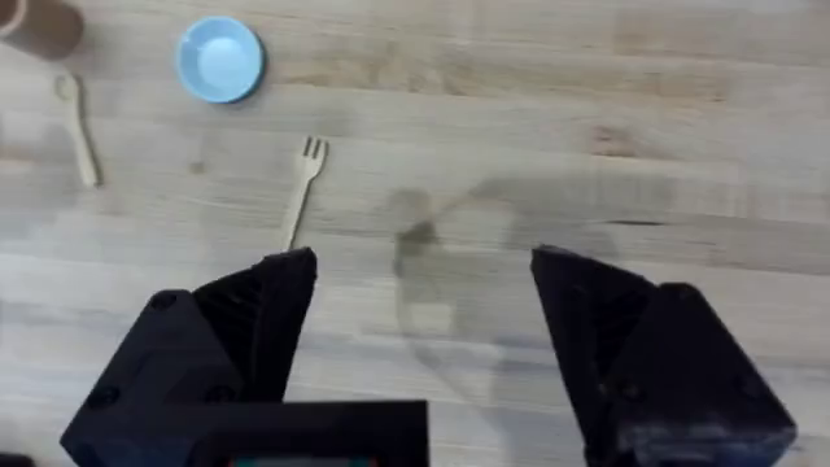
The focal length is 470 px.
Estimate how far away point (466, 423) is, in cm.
43.5
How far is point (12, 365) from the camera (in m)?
0.462
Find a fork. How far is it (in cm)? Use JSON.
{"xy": [301, 188], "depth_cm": 44.0}
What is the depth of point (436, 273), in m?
0.435
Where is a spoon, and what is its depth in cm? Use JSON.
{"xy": [75, 123], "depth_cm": 44.9}
